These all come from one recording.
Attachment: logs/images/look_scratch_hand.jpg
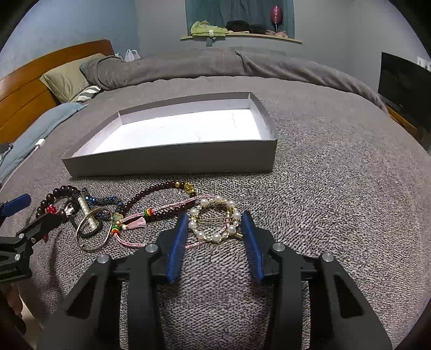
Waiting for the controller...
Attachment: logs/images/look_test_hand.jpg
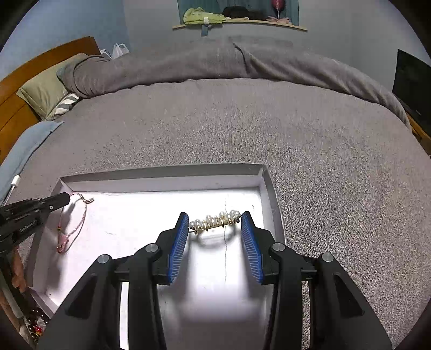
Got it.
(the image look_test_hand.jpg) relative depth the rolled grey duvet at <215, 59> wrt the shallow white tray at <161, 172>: 12.0 inches
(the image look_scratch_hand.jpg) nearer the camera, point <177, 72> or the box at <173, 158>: The box at <173, 158>
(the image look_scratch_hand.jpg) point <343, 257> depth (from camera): 3.3 inches
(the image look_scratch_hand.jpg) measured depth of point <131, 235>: 4.5 inches
